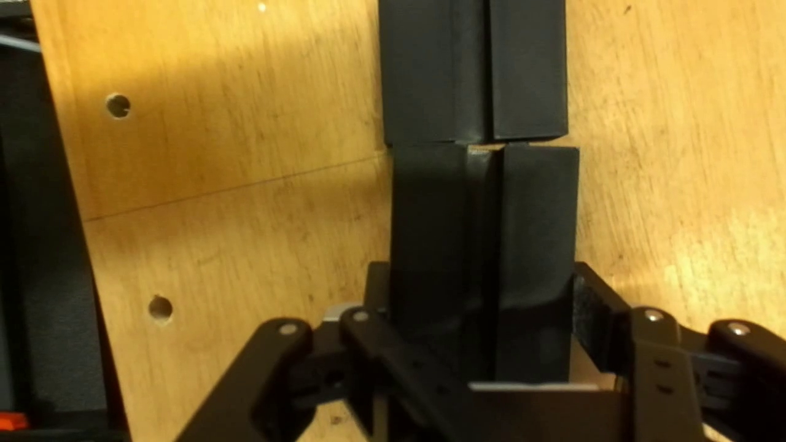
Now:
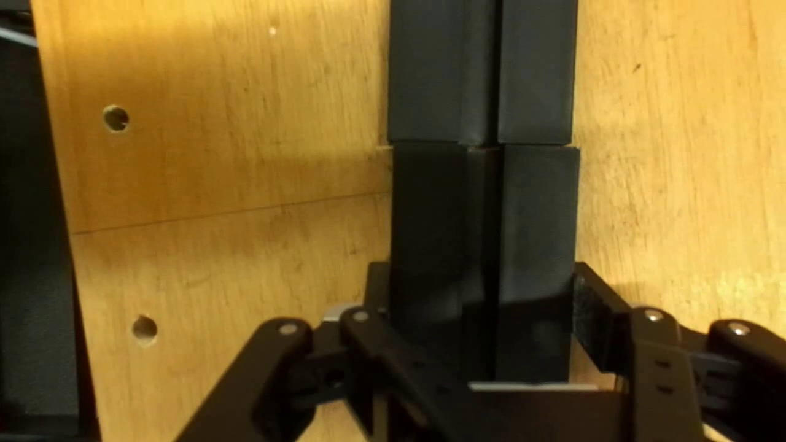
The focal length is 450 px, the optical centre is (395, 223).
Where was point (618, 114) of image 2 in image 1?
[612, 58]
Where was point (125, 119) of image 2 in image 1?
[127, 105]
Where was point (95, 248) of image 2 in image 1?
[107, 234]
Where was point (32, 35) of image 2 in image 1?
[35, 40]
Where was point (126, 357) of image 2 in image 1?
[144, 338]
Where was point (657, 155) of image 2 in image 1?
[655, 95]
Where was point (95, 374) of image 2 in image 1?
[116, 357]
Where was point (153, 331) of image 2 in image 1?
[169, 310]
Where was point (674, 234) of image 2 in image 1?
[680, 175]
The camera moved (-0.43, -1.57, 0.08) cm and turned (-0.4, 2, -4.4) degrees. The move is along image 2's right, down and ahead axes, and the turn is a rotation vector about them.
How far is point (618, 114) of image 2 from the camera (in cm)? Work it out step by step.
Same point in image 1: (612, 58)
Lens distortion: small
Corrected for the turn = (612, 58) rotated by (0.4, -2, 4.4) degrees = (605, 73)
Disparity in y = 73 - 114 = -41 px
Pixels from centre = 73 - 223 = -150 px
Depth = (focal length · move down - pixels from centre · move ahead) / disparity = (450 · (-1.57) - (-150) · 0.08) / (-41) = (-706.5 - (-12)) / (-41) = -694.5 / (-41) = 16.9 cm
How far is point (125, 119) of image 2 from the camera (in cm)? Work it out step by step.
Same point in image 1: (127, 105)
Lens distortion: small
Corrected for the turn = (127, 105) rotated by (0.4, -2, 4.4) degrees = (115, 78)
Disparity in y = 78 - 119 = -41 px
Pixels from centre = 78 - 223 = -145 px
Depth = (focal length · move down - pixels from centre · move ahead) / disparity = (450 · (-1.57) - (-145) · 0.08) / (-41) = (-706.5 - (-11.6)) / (-41) = -694.9 / (-41) = 16.9 cm
